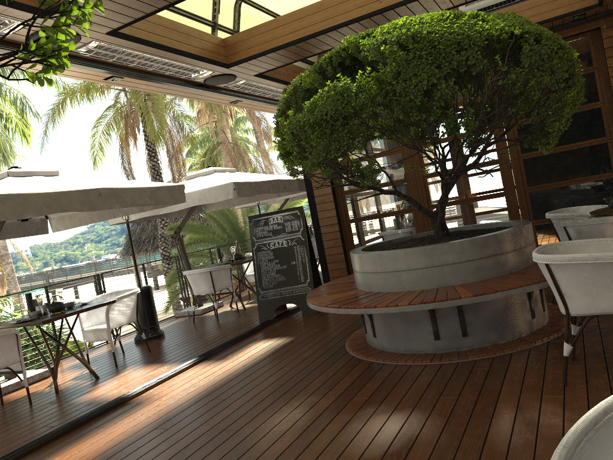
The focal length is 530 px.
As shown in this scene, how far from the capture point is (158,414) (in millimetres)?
3970

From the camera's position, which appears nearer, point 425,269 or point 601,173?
point 425,269

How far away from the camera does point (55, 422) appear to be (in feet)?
14.0

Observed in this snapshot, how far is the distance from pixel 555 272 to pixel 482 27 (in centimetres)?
169

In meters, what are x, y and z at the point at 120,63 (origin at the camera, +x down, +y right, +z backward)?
(-1.43, -1.70, -4.84)

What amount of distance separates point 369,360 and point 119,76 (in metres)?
3.67

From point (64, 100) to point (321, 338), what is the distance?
11817 millimetres

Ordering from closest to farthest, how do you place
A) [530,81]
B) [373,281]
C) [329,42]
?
[530,81] < [373,281] < [329,42]

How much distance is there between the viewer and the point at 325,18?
16.9 feet

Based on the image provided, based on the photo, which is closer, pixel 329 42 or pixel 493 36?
pixel 493 36

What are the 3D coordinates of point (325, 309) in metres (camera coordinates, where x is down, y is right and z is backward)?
(0.72, 0.16, -4.25)

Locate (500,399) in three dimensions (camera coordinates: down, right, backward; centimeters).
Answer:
(104, 113, -309)

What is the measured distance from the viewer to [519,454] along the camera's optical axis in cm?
244

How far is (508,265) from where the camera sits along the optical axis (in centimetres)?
412

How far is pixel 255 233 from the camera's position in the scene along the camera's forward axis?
280 inches

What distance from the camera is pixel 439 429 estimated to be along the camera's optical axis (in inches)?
112

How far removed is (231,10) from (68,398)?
4.39 metres

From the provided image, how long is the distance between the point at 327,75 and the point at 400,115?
1300 mm

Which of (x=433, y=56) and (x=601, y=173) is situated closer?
(x=433, y=56)

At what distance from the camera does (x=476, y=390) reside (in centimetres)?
329

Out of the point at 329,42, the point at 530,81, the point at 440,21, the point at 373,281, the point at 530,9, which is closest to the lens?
the point at 530,81

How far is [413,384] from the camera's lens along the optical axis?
3585 mm

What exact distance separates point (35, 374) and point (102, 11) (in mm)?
5919
